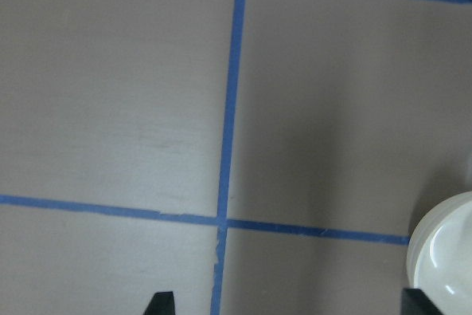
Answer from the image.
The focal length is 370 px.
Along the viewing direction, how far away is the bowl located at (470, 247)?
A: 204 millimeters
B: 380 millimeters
B
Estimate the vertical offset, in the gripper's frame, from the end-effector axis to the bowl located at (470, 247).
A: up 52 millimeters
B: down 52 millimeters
B
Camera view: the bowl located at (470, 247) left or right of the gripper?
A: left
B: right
B
